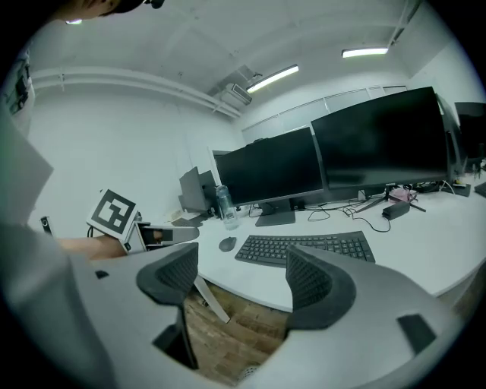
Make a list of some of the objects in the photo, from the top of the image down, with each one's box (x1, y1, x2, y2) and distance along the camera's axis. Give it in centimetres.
- white air conditioner: [219, 84, 252, 109]; 240.5 cm
- black computer monitor: [216, 128, 323, 210]; 54.2 cm
- black computer monitor: [180, 167, 210, 212]; 91.7 cm
- black computer monitor: [199, 170, 220, 217]; 127.8 cm
- clear water bottle: [216, 185, 238, 230]; 62.3 cm
- black keyboard: [235, 231, 375, 267]; 36.1 cm
- black computer mouse: [219, 237, 237, 252]; 45.2 cm

